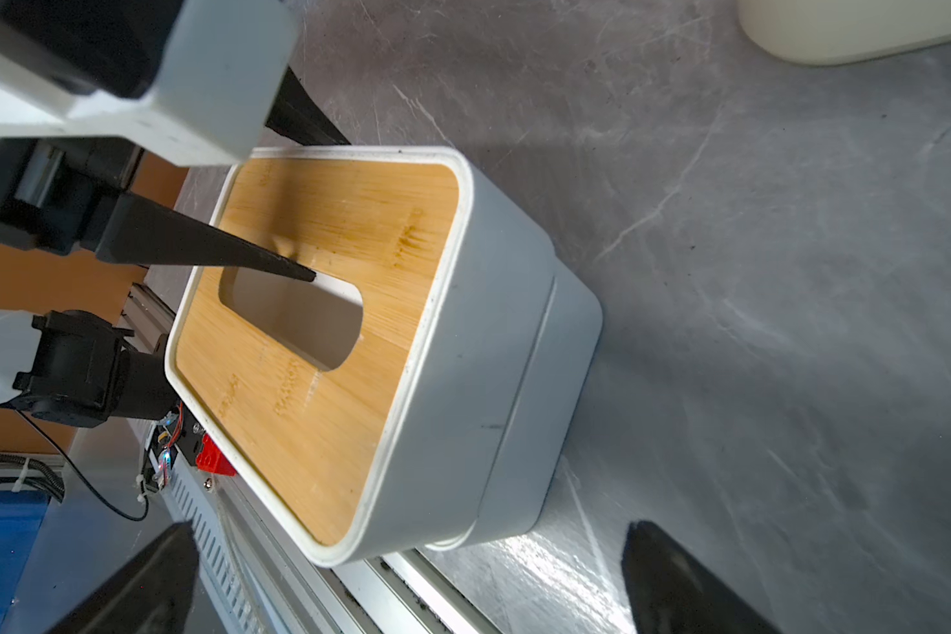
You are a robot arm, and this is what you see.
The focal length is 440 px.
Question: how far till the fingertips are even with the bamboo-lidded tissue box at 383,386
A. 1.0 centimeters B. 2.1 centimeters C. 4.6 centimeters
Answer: C. 4.6 centimeters

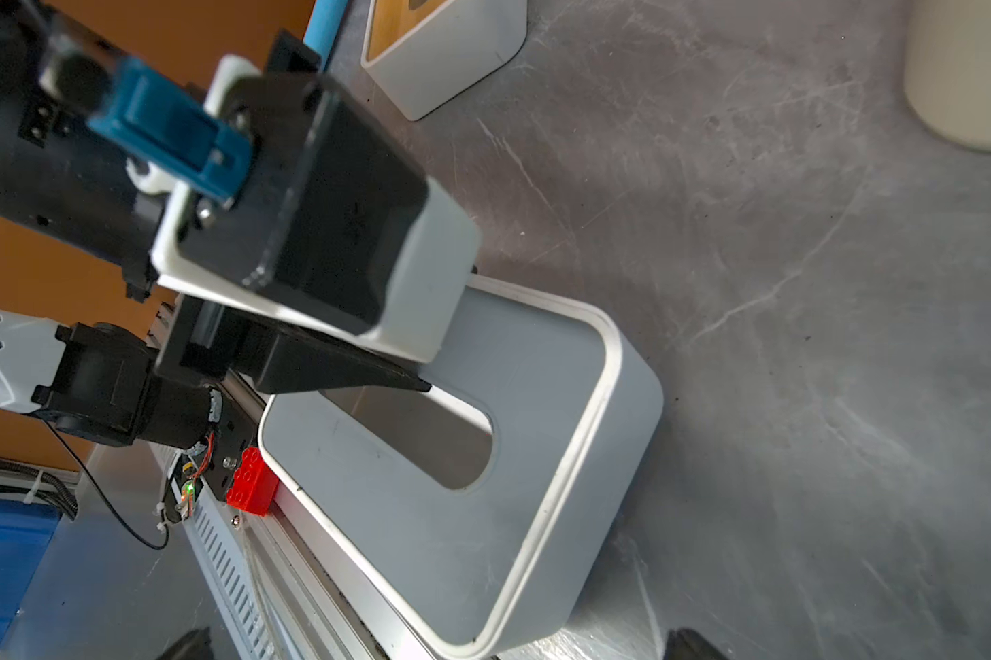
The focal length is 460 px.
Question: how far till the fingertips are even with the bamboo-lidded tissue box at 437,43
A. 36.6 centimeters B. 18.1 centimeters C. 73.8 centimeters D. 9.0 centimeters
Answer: A. 36.6 centimeters

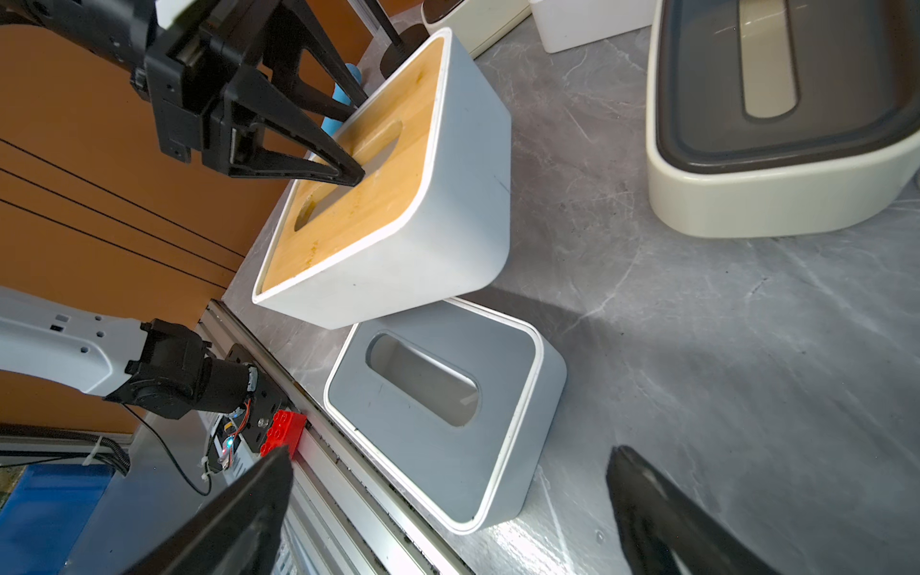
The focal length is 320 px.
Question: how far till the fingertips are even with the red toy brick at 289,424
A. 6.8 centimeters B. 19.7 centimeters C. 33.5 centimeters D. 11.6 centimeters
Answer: B. 19.7 centimeters

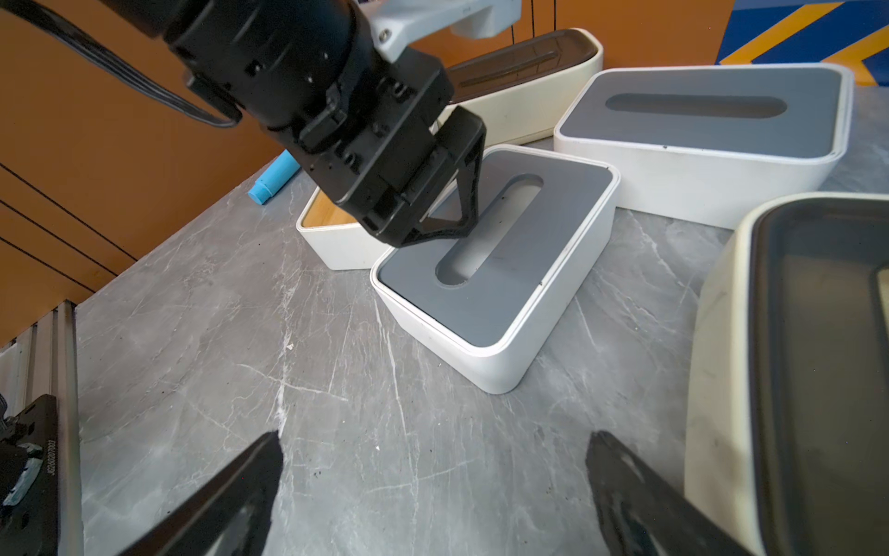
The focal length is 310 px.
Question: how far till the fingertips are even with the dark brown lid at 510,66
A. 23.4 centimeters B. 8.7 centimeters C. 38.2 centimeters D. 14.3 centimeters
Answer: C. 38.2 centimeters

